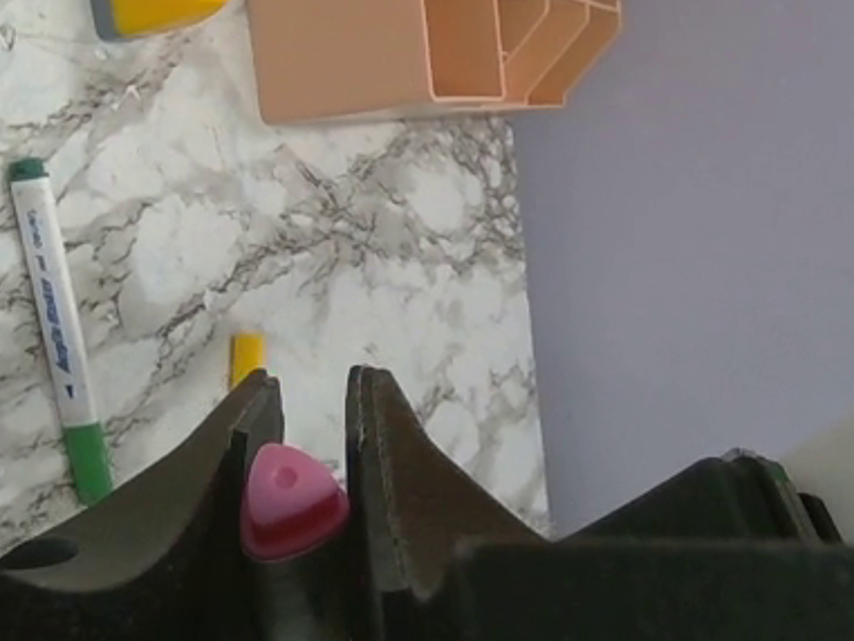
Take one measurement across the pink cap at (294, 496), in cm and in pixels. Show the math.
Real size ≈ 1.3 cm
Edge pixels: (294, 449), (294, 554)
Size in the image = 554 - 449 = 105 px
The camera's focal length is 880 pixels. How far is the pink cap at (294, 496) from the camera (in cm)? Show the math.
Depth = focal length * real size / size in the image = 880 * 1.3 / 105 = 10.9 cm
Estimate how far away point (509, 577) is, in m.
0.03
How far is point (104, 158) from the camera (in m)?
0.33
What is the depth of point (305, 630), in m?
0.12
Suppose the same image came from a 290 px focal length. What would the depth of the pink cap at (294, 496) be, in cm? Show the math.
Depth = focal length * real size / size in the image = 290 * 1.3 / 105 = 3.6 cm
